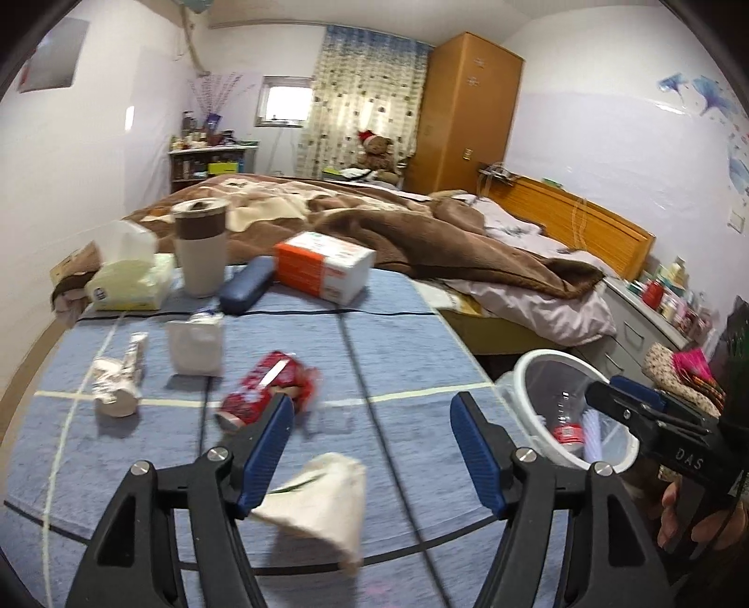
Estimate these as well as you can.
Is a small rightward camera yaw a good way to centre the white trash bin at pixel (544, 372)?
yes
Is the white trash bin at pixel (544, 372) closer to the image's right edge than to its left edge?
yes
